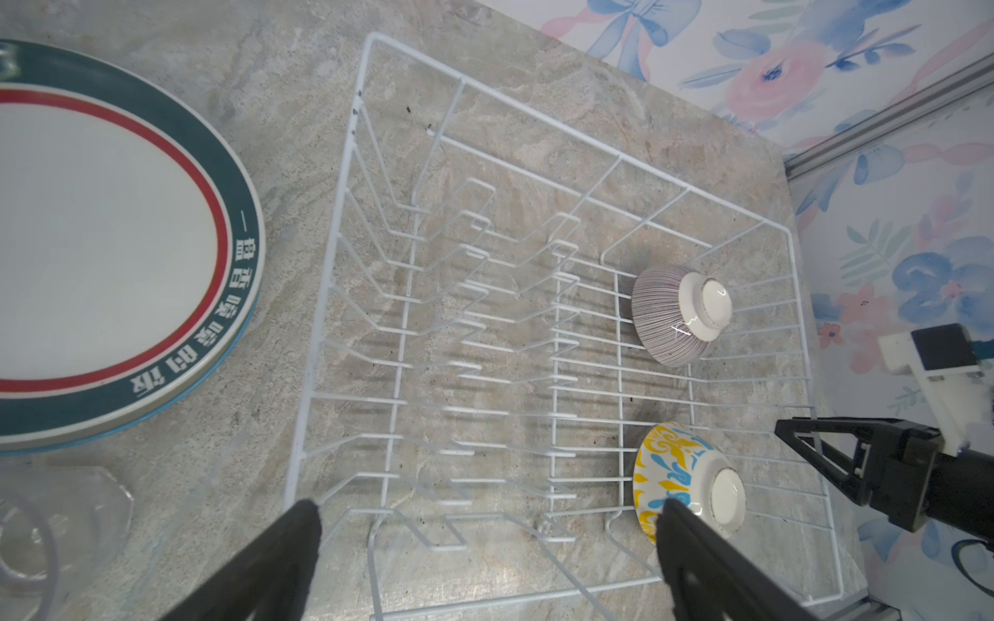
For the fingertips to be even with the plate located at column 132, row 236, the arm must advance 152 millimeters.
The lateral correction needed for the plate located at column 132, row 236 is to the left.
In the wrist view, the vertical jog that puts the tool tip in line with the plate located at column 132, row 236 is 35 millimeters up.
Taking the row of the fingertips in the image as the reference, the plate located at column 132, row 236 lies above it.
